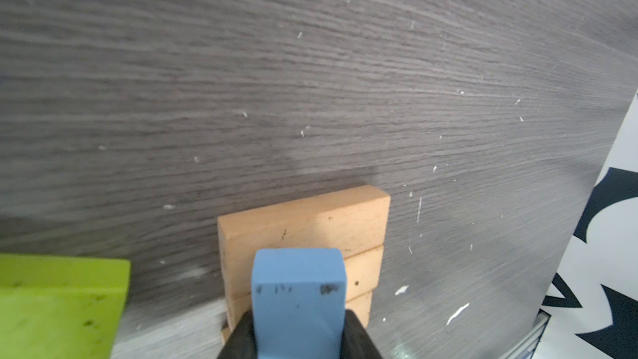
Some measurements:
If you rotated the image a full 360 degrees, which side of the lime block located at <14, 309> would the blue block located at <297, 279> be on, left or right? Answer: Right.
Viewing this photo the right way up, on which side of the lime block located at <14, 309> does the blue block located at <297, 279> appear: left or right? Answer: Right.
